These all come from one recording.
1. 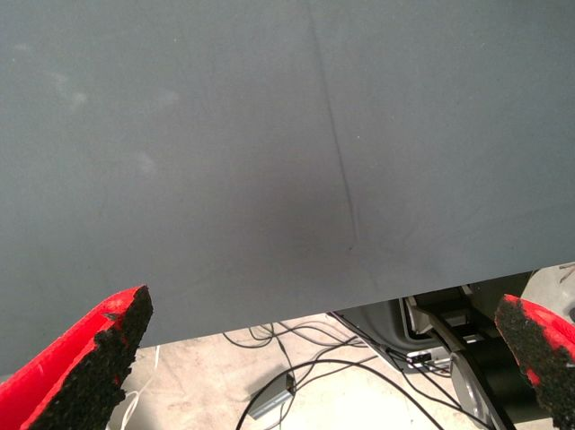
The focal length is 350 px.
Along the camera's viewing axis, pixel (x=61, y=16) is 278mm out.
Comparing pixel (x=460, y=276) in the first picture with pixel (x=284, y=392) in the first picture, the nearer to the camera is pixel (x=460, y=276) in the first picture.
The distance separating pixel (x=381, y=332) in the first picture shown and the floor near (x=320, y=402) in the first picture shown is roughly 739mm.
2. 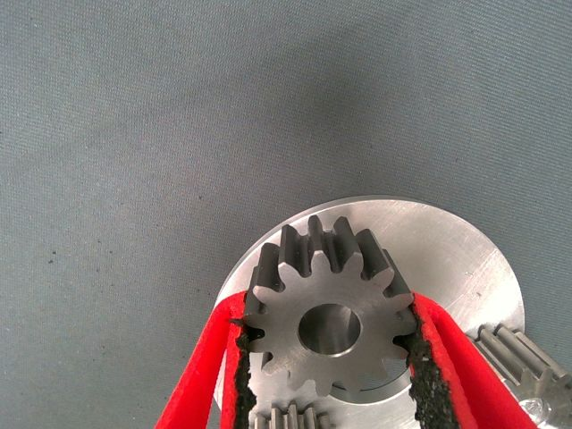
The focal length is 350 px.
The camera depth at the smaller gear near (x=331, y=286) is 81mm.
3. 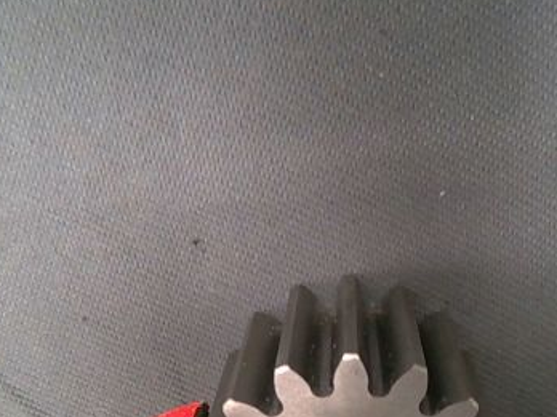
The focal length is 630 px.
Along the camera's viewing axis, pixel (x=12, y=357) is 110mm out.
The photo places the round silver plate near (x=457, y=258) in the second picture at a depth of 140mm.
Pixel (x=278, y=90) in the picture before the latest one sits 125mm from the camera.
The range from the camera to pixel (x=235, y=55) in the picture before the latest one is 121mm.
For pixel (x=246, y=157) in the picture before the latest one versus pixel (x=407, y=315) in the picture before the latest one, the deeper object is pixel (x=246, y=157) in the picture before the latest one.
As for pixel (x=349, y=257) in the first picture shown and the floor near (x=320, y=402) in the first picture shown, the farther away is the floor near (x=320, y=402) in the first picture shown.
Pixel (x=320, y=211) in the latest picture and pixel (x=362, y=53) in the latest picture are 24mm apart.
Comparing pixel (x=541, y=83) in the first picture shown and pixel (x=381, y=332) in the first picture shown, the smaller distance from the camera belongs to pixel (x=541, y=83) in the first picture shown.
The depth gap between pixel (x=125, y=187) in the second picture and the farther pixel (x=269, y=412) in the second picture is 24mm.
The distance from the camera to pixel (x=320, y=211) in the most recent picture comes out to 97mm.
